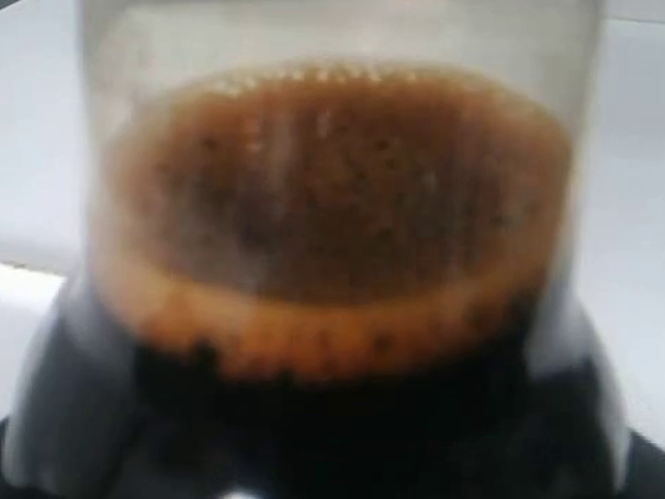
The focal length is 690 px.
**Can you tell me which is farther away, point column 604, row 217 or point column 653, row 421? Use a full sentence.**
Of the two, point column 604, row 217 and point column 653, row 421, the farther is point column 604, row 217.

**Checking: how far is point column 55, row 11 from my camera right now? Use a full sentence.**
The camera's distance to point column 55, row 11 comes out to 66.1 cm.

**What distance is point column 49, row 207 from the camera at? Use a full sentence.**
The distance from the camera to point column 49, row 207 is 39.1 cm.

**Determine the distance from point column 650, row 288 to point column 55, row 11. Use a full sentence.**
The real-world distance between point column 650, row 288 and point column 55, row 11 is approximately 59.8 cm.

